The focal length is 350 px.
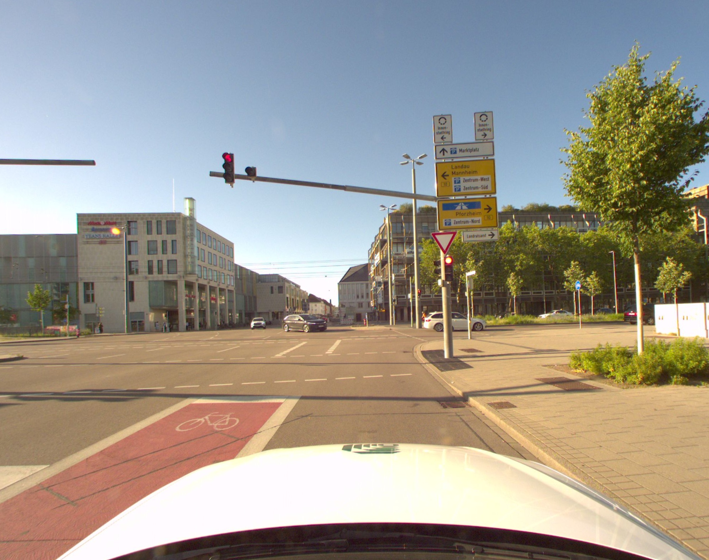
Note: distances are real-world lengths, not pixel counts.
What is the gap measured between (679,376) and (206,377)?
9.72m

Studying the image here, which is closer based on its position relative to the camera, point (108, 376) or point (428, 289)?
point (108, 376)

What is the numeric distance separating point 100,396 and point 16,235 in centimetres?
7792

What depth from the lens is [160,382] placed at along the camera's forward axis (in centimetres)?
808

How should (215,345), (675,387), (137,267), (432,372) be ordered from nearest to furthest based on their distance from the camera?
(675,387) → (432,372) → (215,345) → (137,267)

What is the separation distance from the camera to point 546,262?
59.8 m

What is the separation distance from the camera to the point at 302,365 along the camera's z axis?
10.1 m

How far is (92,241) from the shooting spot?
2472 inches

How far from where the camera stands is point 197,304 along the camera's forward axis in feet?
224

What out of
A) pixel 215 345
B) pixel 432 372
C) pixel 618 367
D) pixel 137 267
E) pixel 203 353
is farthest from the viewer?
pixel 137 267

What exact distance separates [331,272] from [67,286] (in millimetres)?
54683

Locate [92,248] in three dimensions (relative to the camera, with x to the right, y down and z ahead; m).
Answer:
(-45.56, -5.12, 62.81)

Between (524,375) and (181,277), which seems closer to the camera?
(524,375)

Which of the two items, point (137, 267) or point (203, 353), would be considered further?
point (137, 267)

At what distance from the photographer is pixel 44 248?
62628mm

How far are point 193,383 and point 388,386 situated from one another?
4423 mm

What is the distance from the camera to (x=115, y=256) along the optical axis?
62832 millimetres

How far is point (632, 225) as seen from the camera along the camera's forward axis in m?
7.19

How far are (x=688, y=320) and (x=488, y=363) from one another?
38.7 ft

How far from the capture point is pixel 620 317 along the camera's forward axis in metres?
31.2

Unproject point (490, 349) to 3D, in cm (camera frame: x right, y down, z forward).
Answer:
(508, 258, 1249)

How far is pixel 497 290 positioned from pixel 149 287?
2616 inches

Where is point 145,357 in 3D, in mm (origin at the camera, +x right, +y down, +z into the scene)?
(-8119, 3020, 13566)
